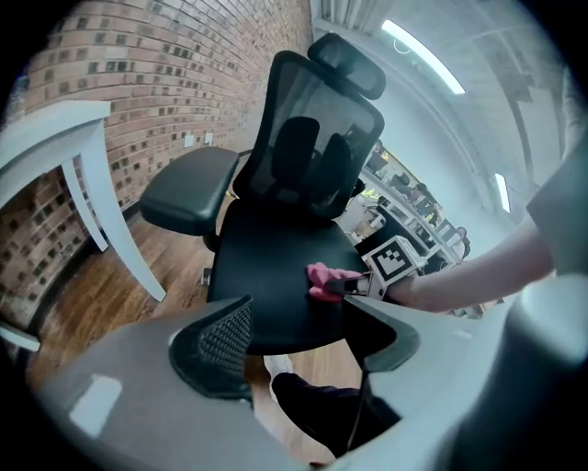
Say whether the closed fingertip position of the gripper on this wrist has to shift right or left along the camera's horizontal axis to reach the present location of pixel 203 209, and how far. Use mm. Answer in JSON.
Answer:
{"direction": "left", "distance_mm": 85}

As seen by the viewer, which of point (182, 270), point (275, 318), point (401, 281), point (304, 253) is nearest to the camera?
point (401, 281)

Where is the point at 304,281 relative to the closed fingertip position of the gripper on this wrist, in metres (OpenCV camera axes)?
(0.014, 0.063, 0.215)

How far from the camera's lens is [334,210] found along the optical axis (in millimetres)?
601

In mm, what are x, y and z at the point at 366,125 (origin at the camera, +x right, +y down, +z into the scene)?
(284, -434, 443)

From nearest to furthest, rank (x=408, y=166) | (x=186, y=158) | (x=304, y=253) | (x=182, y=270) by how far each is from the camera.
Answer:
(x=186, y=158) → (x=304, y=253) → (x=182, y=270) → (x=408, y=166)

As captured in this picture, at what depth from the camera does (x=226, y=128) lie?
3.866ft

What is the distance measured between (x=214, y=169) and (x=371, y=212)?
2.980 m

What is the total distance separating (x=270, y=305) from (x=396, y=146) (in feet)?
11.661

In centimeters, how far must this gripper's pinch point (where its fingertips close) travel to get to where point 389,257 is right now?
17.6

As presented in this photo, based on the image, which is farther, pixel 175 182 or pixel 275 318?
pixel 275 318

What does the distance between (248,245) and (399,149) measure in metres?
3.539

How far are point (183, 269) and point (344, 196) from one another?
882mm

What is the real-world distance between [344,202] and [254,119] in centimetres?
194.9

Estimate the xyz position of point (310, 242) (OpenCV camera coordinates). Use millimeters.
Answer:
(47, 31, 443)

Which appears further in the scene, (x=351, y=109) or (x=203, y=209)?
(x=351, y=109)

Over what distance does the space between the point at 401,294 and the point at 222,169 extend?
32.6 centimetres

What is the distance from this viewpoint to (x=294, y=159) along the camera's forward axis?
0.442 meters

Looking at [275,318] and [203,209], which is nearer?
[203,209]

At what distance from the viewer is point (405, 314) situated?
0.049m

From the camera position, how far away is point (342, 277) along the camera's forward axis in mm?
299

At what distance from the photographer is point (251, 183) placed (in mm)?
450

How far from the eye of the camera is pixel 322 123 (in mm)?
404

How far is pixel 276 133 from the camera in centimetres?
38.3

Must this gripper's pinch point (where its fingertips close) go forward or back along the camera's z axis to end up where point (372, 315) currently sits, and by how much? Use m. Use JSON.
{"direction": "back", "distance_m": 0.054}

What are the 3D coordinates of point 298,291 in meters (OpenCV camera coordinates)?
(0.006, 0.131, 0.299)

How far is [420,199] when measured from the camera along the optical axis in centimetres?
181.4
